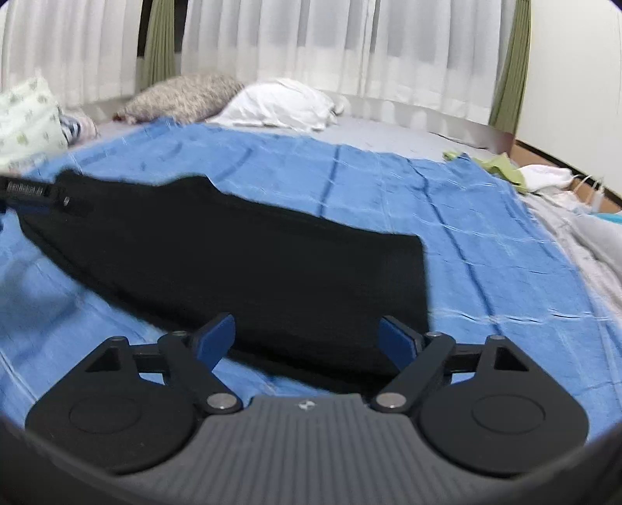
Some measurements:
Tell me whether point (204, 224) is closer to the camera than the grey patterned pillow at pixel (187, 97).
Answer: Yes.
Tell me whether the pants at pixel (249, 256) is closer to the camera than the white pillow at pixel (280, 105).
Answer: Yes.
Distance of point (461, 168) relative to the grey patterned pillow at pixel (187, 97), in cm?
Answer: It's about 110.1 cm.
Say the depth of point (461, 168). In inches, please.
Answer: The depth is 26.9 in.
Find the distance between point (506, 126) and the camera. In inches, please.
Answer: It's roughly 48.5 in from the lens.
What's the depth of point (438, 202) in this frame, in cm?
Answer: Depth: 51.4 cm.
